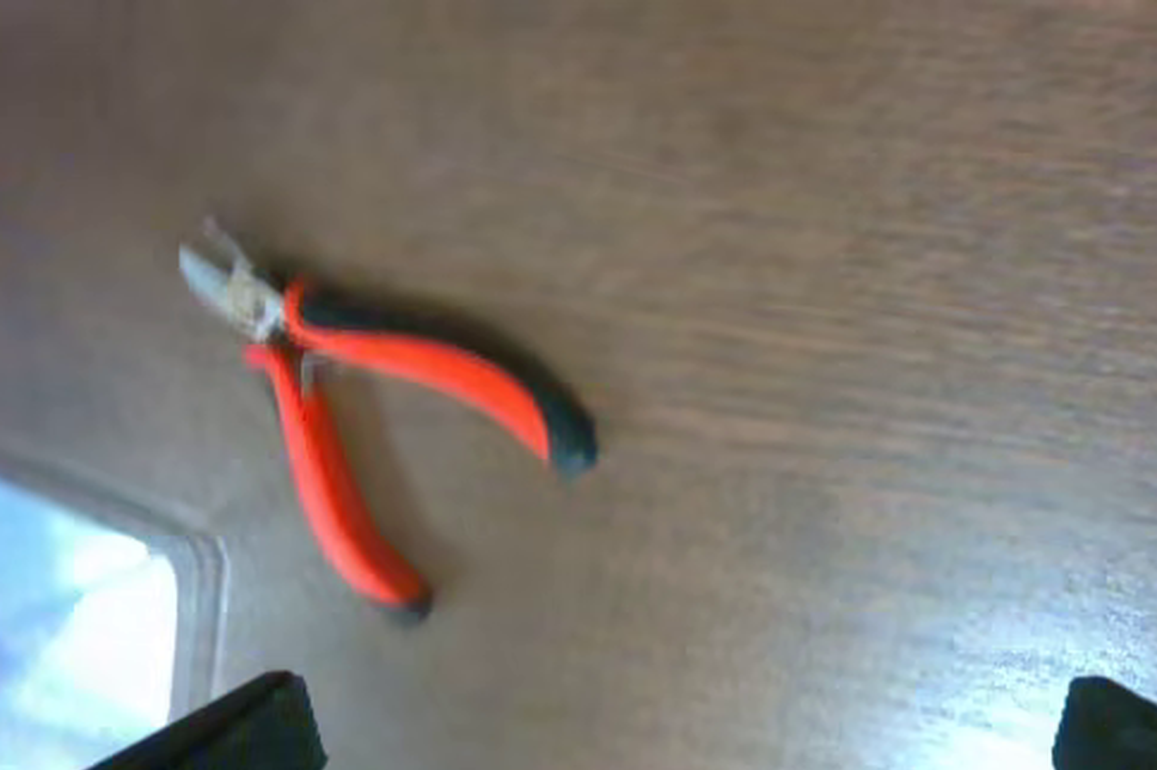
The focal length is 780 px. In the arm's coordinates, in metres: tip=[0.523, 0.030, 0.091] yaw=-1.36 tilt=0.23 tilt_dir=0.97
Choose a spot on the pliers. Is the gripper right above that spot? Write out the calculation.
Pliers: pixel (300, 321)
Spot straight below the gripper: (744, 470)
Error right in the picture ≈ -0.105 m
Error up in the picture ≈ 0.035 m
Picture right, in the arm's axes = (cos(yaw), sin(yaw)) = (cos(-1.36), sin(-1.36)) = (0.209, -0.978)
Picture up, in the arm's axes = (-sin(yaw), cos(yaw)) = (0.978, 0.209)
Move = error right × picture right + error up × picture up = -0.105 × (0.209, -0.978) + 0.035 × (0.978, 0.209) = (0.012, 0.110) m
Target = tip + move = (0.523, 0.030) + (0.012, 0.110) = (0.535, 0.140) m
Length of the move = √(0.012² + 0.110²) = 0.111 m
Lined up (within 0.02 m)? 0.111 ≥ 0.02, so no
